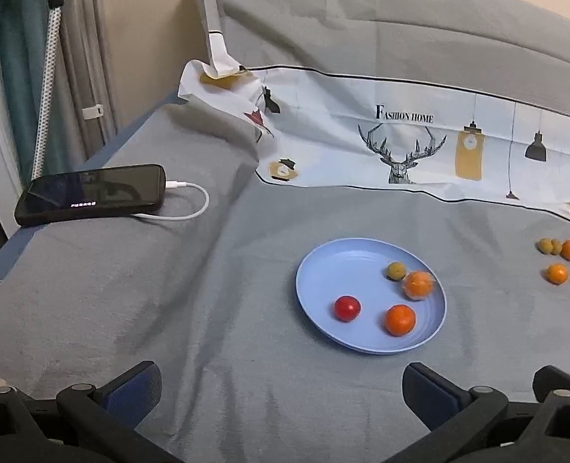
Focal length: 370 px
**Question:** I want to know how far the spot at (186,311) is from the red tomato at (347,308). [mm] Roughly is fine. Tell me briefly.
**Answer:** Best guess: 186 mm.

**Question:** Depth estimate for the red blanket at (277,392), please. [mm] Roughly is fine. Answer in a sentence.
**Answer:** I can't tell, because I don't see any red blanket.

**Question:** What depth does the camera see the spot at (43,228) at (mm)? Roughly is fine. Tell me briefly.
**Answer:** Roughly 299 mm from the viewpoint.

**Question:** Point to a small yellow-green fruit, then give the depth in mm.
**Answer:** (396,271), 486 mm

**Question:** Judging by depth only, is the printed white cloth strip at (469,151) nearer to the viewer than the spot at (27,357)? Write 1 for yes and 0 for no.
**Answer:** 0

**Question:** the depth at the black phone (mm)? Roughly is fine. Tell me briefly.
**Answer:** 338 mm, roughly.

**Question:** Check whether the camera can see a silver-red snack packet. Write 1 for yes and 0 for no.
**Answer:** 0

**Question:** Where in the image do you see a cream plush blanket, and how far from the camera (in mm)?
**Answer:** I don't see a cream plush blanket.

